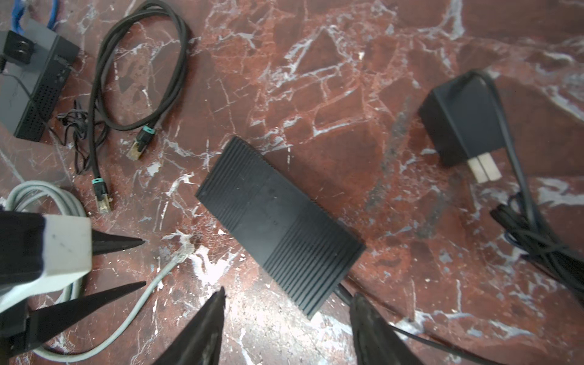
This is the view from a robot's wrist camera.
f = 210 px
<question>What planar nudge makes the fingers point straight at the plug at (144, 136) in mm? Digits only. Count right and down as positive.</question>
<answer>[-163, -25]</answer>
<question>Work out how much the end effector should move sideways and vertically to point at the small black adapter at (457, 110). (Unit: mm) Digits only. Use signs: + is right and down.</question>
<answer>[+110, -68]</answer>
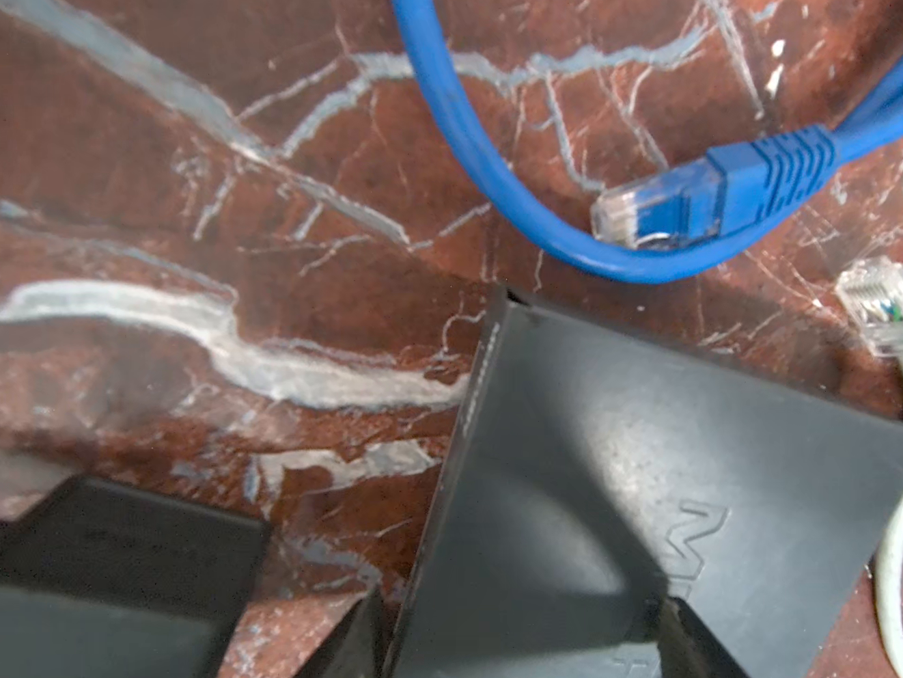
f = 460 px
<question>What planar nudge makes the fingers point straight at the plug at (748, 183) in mm? Digits only. Count right and down as positive.</question>
<answer>[+42, -78]</answer>
